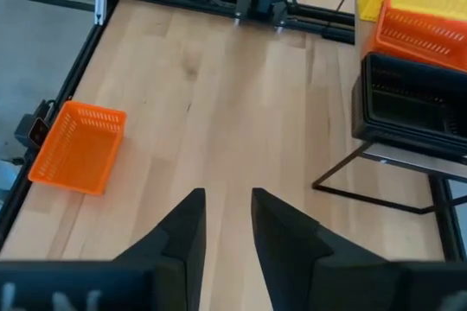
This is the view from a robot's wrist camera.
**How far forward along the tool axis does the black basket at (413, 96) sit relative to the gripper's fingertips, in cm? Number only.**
31.3

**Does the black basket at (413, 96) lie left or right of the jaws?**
right

